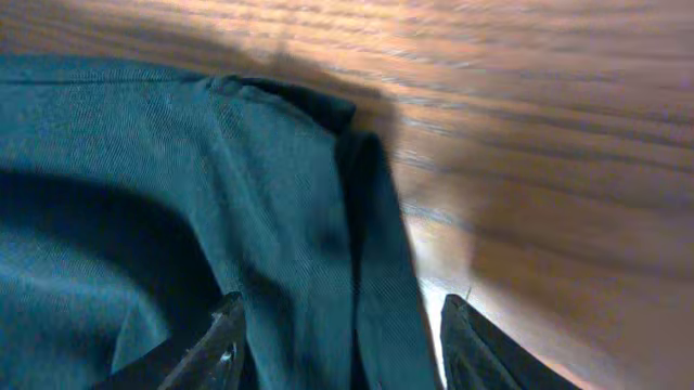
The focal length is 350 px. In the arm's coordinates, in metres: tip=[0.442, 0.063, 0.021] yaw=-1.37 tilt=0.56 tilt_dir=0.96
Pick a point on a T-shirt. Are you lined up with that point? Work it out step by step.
T-shirt: at (163, 185)
Where the gripper would land: (379, 290)
Error right in the picture ≈ -0.102 m
Error up in the picture ≈ 0.035 m
Picture right, in the arm's axes = (cos(yaw), sin(yaw)) = (cos(-1.37), sin(-1.37)) = (0.199, -0.980)
Picture up, in the arm's axes = (-sin(yaw), cos(yaw)) = (0.980, 0.199)
Move = error right × picture right + error up × picture up = -0.102 × (0.199, -0.980) + 0.035 × (0.980, 0.199) = (0.014, 0.107) m
Target = tip + move = (0.442, 0.063) + (0.014, 0.107) = (0.456, 0.170) m
Length of the move = √(0.014² + 0.107²) = 0.108 m
Lined up (within 0.02 m)? 0.108 ≥ 0.02, so no
